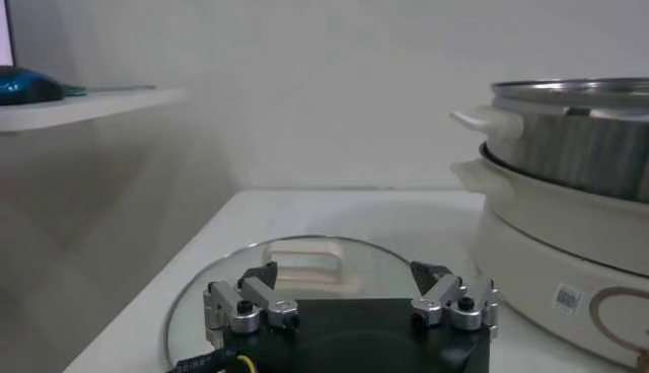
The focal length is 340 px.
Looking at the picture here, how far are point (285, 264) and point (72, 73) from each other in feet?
2.087

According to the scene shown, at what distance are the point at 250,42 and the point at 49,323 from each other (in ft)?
2.966

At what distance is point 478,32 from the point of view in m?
0.585

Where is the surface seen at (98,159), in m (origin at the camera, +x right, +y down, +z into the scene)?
(-0.487, -0.070, 0.716)

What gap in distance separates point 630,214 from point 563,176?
1.89 inches

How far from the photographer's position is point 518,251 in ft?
1.025

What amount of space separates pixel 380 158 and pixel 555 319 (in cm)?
43.6

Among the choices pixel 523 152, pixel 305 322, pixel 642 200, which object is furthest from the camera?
pixel 523 152

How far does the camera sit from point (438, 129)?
0.649 m

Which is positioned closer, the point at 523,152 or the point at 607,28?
the point at 523,152

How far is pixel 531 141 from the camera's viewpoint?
283 millimetres

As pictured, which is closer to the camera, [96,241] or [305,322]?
[305,322]

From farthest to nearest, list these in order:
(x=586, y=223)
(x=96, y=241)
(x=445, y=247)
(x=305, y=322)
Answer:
(x=96, y=241) → (x=445, y=247) → (x=586, y=223) → (x=305, y=322)

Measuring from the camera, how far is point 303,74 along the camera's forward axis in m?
0.634

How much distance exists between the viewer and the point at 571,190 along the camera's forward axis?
25.5 cm

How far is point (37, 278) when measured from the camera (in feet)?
2.730

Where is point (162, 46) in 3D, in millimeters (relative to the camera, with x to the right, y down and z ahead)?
(-309, -278, 634)

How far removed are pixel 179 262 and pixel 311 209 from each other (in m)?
0.246

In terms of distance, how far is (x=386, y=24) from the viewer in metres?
0.593

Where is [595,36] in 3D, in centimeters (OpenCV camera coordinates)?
(46.4, -26.5, 56.8)

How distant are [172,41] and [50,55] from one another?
0.253 m

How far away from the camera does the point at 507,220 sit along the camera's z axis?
324mm

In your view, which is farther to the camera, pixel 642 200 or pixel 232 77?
pixel 232 77
